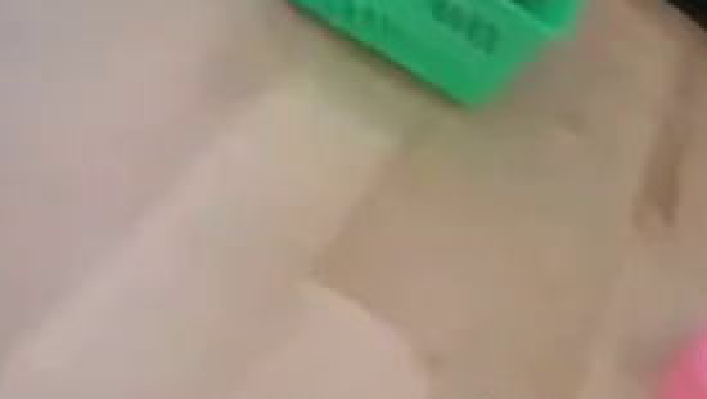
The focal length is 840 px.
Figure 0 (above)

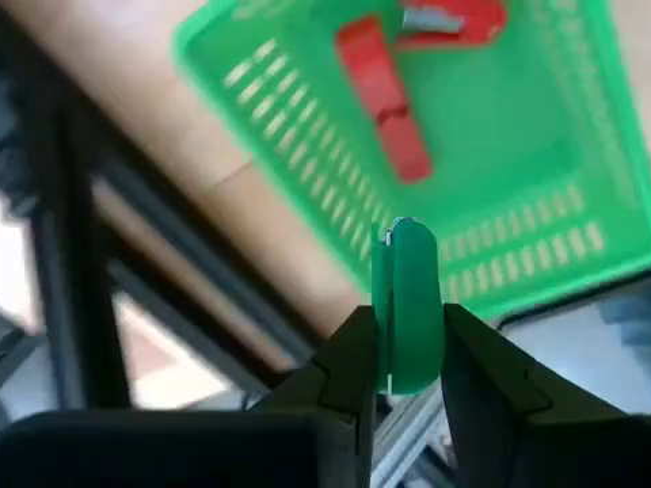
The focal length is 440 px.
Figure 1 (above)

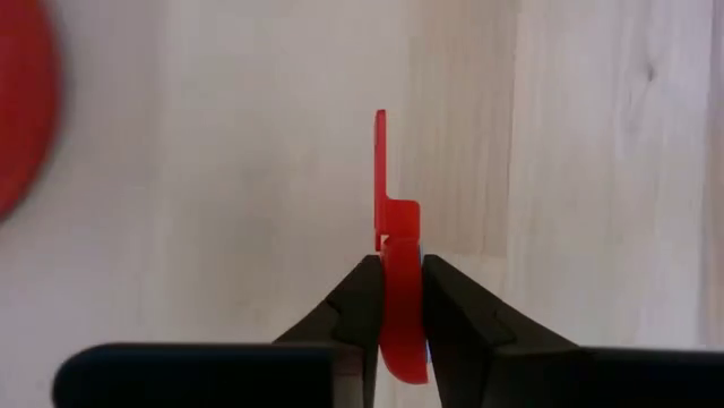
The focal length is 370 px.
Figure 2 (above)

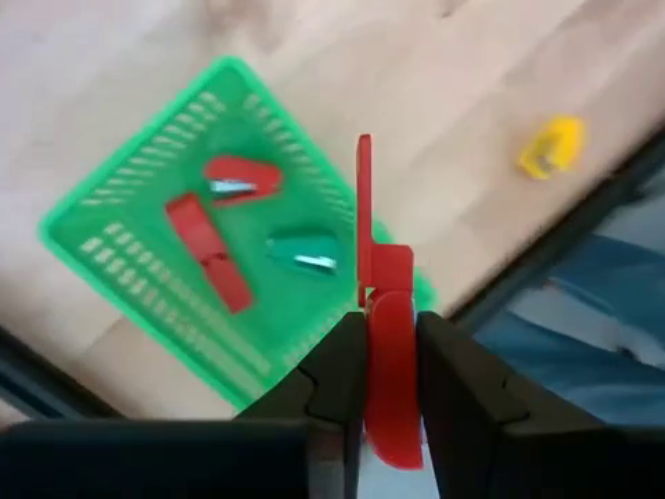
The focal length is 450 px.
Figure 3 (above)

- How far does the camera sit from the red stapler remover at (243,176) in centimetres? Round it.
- 24 cm
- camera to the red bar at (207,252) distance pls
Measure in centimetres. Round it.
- 25 cm
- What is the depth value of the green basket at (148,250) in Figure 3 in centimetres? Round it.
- 25 cm
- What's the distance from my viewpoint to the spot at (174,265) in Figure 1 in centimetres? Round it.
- 29 cm
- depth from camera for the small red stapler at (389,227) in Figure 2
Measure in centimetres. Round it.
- 11 cm
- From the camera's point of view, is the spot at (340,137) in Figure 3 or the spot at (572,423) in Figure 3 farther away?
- the spot at (340,137) in Figure 3
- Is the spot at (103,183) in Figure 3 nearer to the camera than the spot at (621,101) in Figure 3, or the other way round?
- the spot at (103,183) in Figure 3
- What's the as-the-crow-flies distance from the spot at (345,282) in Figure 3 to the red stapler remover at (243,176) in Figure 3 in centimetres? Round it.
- 9 cm
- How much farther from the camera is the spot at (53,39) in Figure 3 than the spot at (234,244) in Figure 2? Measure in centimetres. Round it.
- 8 cm
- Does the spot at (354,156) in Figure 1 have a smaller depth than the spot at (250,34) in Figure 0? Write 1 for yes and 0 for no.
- 1
